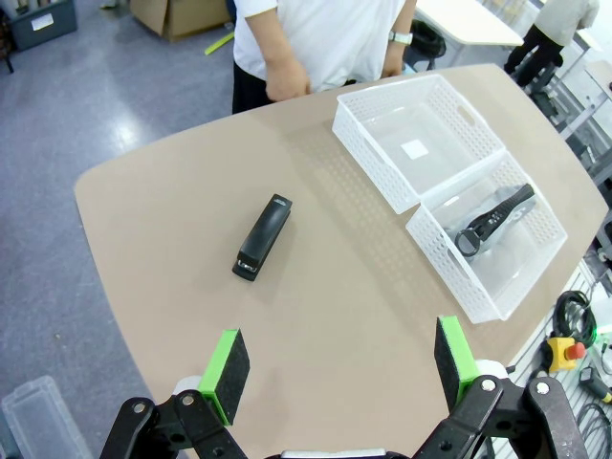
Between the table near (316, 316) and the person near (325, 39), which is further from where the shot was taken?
the person
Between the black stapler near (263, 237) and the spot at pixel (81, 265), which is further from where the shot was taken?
the spot at pixel (81, 265)
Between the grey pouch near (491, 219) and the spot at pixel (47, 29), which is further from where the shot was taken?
the spot at pixel (47, 29)
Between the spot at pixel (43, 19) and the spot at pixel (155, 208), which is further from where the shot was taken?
the spot at pixel (43, 19)
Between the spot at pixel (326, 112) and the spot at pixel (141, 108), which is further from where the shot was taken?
the spot at pixel (141, 108)
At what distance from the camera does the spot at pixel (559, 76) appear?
112.1 in
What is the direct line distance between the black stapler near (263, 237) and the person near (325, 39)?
18.6 in
